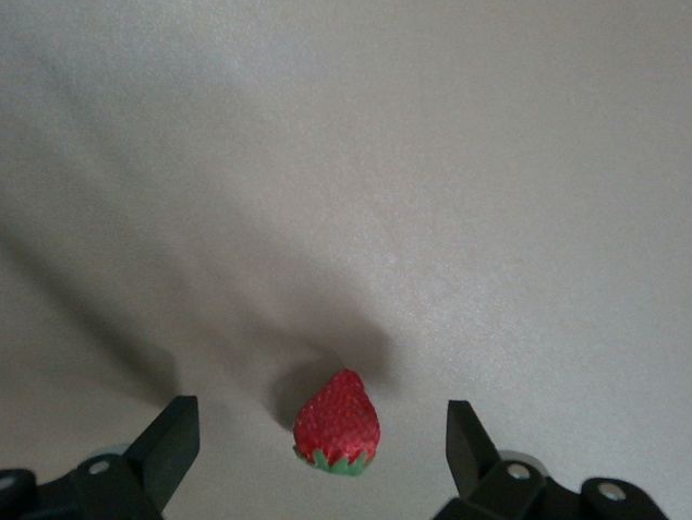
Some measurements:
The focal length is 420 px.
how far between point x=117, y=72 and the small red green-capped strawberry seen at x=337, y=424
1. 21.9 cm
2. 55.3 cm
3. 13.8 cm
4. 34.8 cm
3. 13.8 cm
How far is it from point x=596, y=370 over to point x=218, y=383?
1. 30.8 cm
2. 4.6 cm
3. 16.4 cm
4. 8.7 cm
3. 16.4 cm
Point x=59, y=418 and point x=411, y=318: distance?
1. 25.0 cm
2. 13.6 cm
2. 13.6 cm
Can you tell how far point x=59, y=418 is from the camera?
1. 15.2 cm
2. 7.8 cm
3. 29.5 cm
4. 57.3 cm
1. 15.2 cm
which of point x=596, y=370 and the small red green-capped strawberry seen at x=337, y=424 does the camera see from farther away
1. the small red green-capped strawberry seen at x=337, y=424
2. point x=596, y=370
2. point x=596, y=370
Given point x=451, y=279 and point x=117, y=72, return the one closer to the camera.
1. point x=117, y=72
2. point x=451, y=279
1. point x=117, y=72
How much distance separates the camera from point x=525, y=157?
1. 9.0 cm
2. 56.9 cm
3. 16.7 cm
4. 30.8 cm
3. 16.7 cm
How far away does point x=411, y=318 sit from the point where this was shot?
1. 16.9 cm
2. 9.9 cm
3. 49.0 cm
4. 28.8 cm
1. 16.9 cm
